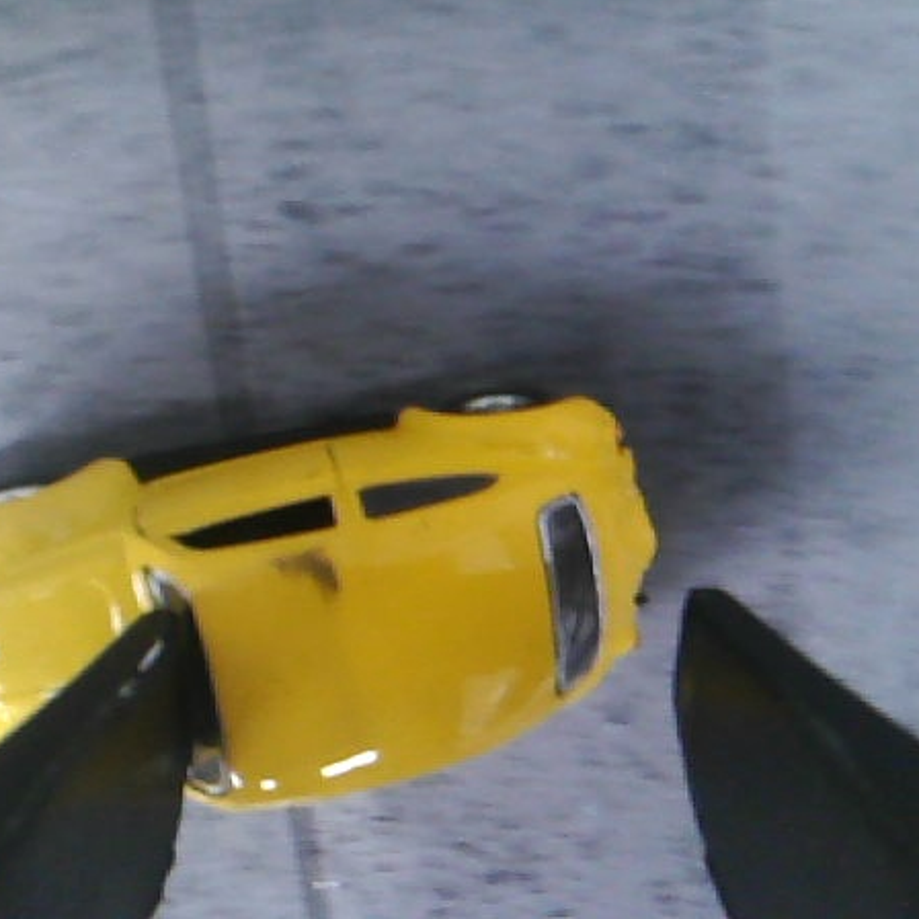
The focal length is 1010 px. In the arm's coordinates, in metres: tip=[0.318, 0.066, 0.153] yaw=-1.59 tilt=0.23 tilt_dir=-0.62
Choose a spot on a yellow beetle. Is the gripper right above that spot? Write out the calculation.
Yellow beetle: pixel (290, 600)
Spot straight below the gripper: (452, 680)
Error right in the picture ≈ -0.017 m
Error up in the picture ≈ 0.012 m
Picture right, in the arm's axes = (cos(yaw), sin(yaw)) = (cos(-1.59), sin(-1.59)) = (-0.019, -1.000)
Picture up, in the arm's axes = (-sin(yaw), cos(yaw)) = (1.000, -0.019)
Move = error right * picture right + error up * picture up = -0.017 * (-0.019, -1.000) + 0.012 * (1.000, -0.019) = (0.012, 0.017) m
New position = tip + move = (0.318, 0.066) + (0.012, 0.017) = (0.330, 0.083) m
Distance to move = sqrt(0.012^2 + 0.017^2) = 0.021 m
Lined up (within 0.02 m)? 0.021 >= 0.02, so no
